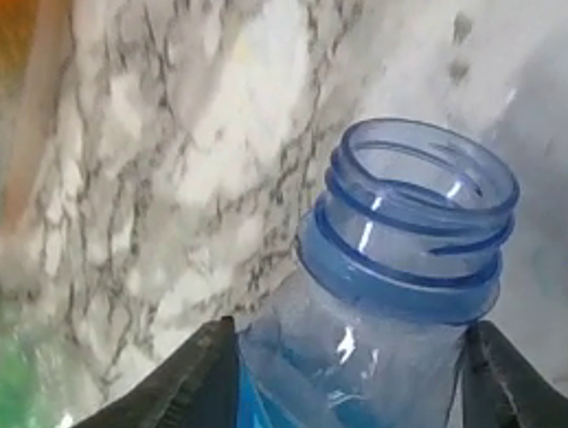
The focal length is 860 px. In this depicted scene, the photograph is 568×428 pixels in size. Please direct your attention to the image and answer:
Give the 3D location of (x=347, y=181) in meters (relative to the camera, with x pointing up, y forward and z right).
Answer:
(0.005, 0.143, 0.011)

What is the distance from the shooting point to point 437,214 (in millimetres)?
144

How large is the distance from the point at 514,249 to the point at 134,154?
0.405 feet

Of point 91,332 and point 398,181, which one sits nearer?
point 398,181

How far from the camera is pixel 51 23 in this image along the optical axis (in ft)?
0.791

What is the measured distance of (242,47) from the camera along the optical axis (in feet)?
0.649

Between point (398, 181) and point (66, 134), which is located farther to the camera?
point (66, 134)

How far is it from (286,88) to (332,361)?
65mm

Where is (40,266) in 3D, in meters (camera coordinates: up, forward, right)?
(-0.019, 0.315, -0.085)

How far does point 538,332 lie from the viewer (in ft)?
0.525

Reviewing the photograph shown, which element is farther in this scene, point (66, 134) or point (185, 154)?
point (66, 134)

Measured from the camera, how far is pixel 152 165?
24.1 centimetres

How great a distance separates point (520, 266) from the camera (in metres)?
0.159

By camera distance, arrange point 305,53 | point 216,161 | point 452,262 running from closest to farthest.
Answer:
point 452,262 < point 305,53 < point 216,161

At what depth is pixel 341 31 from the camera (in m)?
0.174

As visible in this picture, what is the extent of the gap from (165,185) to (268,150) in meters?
0.047

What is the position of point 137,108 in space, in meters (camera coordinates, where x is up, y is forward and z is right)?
(0.028, 0.237, -0.039)

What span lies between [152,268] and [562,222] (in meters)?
0.142

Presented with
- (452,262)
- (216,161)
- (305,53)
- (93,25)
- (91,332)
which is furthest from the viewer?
(91,332)

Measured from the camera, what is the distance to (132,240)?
0.861 feet

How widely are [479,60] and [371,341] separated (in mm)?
54

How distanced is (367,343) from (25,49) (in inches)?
5.35

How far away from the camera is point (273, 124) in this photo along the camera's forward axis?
198mm
